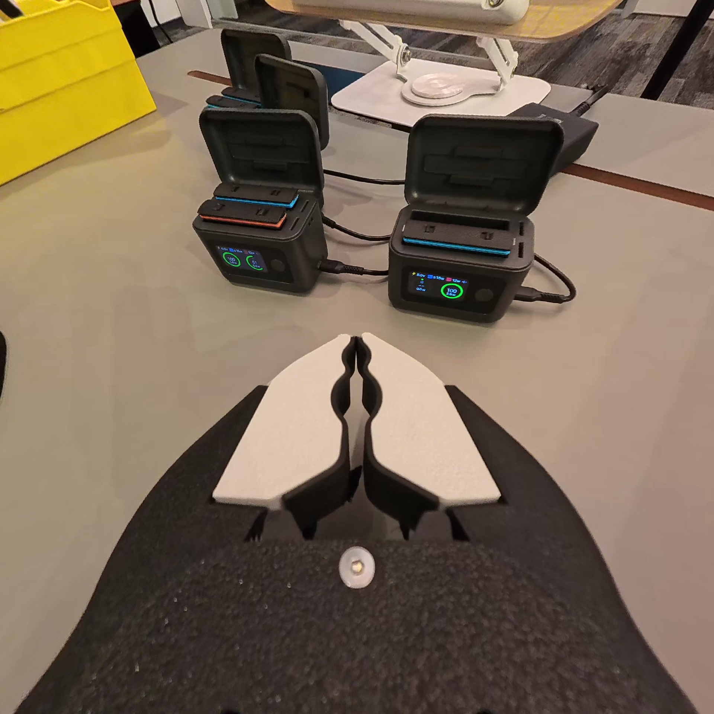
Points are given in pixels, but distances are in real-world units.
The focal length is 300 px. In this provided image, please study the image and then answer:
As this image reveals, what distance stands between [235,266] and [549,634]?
0.226 meters

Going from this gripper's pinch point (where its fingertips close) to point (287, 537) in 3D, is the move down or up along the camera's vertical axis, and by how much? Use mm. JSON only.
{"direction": "down", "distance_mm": 43}

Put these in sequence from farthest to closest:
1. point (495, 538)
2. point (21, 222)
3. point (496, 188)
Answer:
1. point (21, 222)
2. point (496, 188)
3. point (495, 538)

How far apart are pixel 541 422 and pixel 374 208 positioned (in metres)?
0.213

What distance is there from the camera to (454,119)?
0.152m

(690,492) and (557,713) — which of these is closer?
(557,713)

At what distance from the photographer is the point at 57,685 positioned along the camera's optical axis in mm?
41

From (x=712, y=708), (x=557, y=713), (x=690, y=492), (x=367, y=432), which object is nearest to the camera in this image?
(x=557, y=713)

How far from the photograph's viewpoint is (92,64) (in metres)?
0.337

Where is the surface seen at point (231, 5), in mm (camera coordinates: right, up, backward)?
(-1267, 3541, -3014)

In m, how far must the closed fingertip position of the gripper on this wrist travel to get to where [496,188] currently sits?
0.126

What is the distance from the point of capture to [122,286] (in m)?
0.239

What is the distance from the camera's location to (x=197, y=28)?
3.068 meters

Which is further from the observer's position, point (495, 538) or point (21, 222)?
point (21, 222)

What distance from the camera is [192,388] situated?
0.188 meters

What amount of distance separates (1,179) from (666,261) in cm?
63.5

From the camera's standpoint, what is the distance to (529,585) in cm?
4.7

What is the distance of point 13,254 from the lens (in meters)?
0.270

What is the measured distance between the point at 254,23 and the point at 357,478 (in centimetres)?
449.6

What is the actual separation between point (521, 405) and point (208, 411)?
0.181 m

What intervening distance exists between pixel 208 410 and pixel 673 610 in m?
0.233

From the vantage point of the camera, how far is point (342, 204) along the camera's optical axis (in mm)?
271

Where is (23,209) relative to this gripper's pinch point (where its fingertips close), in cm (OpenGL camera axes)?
(-34.1, 14.2, -16.2)

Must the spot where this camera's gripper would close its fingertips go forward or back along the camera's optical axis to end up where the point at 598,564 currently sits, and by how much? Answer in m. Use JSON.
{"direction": "back", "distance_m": 0.091}

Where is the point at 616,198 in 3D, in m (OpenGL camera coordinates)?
(0.213, 0.131, -0.247)

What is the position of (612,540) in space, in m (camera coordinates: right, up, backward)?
(0.113, -0.081, -0.132)
